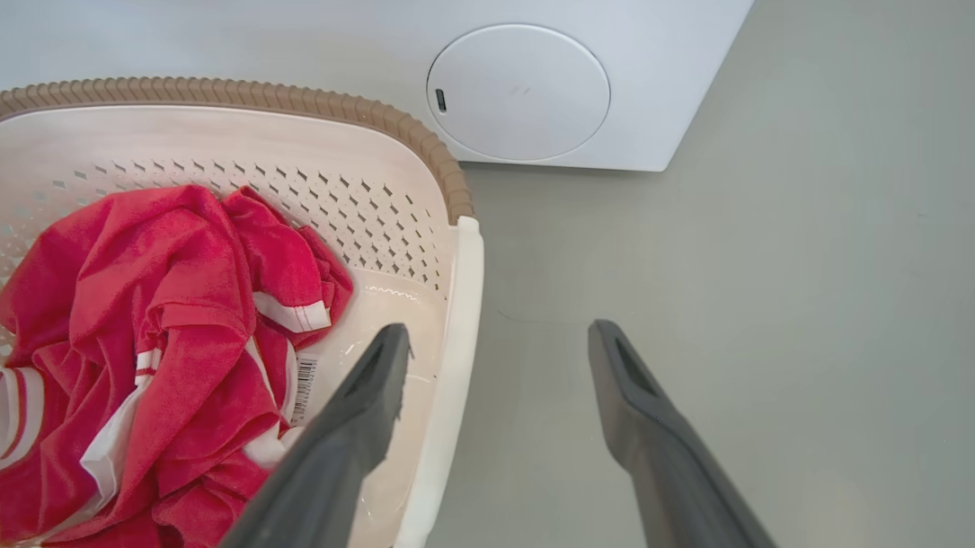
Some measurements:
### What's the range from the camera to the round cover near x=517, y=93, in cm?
28.4 centimeters

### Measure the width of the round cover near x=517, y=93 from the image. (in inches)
4.6 inches

